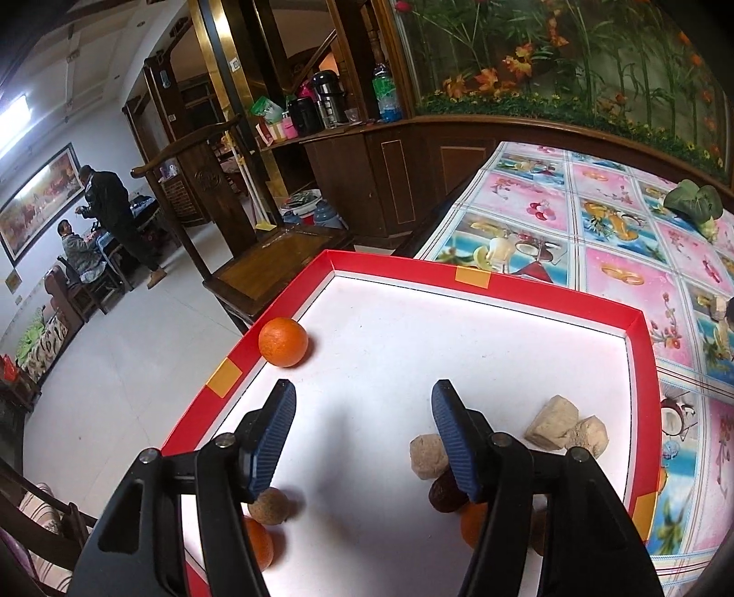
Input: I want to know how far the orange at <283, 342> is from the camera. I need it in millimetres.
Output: 178
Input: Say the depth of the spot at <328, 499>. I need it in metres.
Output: 0.122
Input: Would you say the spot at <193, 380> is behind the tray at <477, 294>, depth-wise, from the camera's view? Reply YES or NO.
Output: YES
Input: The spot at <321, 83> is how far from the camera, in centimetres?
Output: 128.6
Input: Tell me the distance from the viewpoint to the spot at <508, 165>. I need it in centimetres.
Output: 39.9
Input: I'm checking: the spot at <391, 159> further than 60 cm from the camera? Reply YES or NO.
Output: YES
